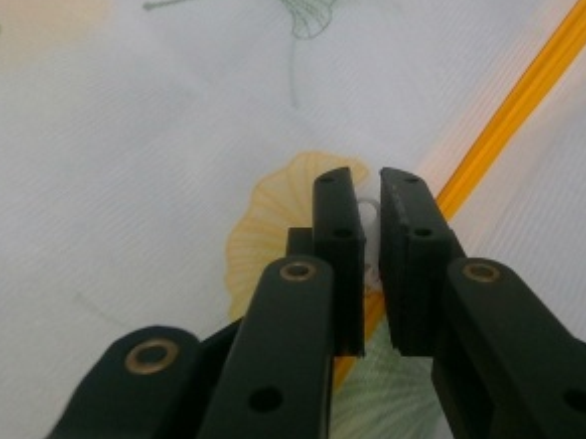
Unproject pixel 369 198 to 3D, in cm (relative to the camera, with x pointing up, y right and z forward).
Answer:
(0.5, 1.9, 10.8)

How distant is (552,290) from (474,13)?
0.087 metres

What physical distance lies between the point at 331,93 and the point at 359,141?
1.7 cm

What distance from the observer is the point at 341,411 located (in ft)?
0.322

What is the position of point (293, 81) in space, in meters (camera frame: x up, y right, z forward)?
(0.040, 0.000, 0.126)

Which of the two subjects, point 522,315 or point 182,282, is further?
point 182,282

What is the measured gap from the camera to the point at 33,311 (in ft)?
0.359

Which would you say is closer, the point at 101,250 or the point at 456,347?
the point at 456,347

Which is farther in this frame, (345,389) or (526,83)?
(526,83)

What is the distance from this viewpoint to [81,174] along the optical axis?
0.120 metres

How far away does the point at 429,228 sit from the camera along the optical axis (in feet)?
0.246

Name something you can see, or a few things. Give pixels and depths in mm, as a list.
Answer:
- orange zipper (532, 75): 122 mm

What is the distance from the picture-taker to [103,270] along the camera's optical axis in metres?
0.112

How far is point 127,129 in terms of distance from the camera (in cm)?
12.4

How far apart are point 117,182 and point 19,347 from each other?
0.045m

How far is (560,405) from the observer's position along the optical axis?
43 mm

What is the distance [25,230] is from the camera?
116 mm
